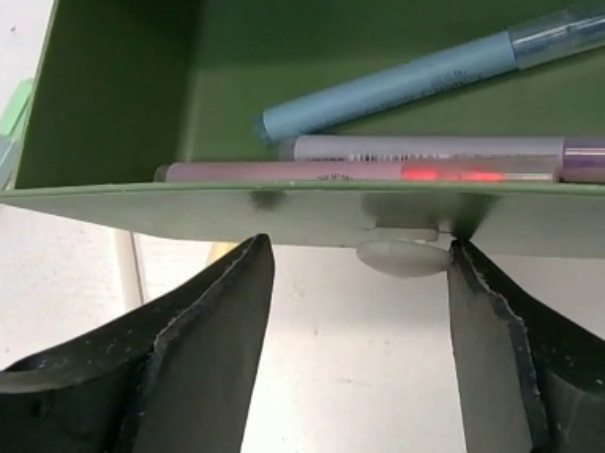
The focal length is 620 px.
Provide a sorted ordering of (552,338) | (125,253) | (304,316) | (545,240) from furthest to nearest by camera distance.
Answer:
1. (125,253)
2. (304,316)
3. (545,240)
4. (552,338)

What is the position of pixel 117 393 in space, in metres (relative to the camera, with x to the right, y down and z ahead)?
(-0.019, 0.017, 0.069)

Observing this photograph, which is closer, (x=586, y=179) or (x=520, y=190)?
(x=520, y=190)

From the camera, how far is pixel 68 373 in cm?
7.5

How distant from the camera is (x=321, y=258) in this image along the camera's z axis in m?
0.350

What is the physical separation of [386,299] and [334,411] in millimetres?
64

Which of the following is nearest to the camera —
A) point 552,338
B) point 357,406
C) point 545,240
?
point 552,338

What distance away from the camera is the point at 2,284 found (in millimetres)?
450

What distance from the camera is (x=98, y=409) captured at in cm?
6.5

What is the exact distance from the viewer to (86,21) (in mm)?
171

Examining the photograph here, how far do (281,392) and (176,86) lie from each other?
0.198 metres

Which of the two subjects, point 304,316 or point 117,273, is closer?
point 304,316

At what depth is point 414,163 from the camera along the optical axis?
0.161m

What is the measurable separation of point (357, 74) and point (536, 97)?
55mm

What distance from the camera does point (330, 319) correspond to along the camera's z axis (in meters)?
0.341

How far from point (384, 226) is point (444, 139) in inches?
1.42

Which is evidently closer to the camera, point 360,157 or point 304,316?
point 360,157

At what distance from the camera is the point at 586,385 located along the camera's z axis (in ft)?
0.209

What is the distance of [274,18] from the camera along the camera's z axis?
206mm

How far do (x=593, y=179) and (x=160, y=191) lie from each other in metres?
0.104

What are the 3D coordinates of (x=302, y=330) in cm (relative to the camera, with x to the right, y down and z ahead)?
(0.1, 5.7, 34.7)

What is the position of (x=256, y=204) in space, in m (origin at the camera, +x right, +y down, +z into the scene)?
(-0.009, -0.005, 0.134)

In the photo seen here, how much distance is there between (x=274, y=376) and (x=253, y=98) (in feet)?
0.628
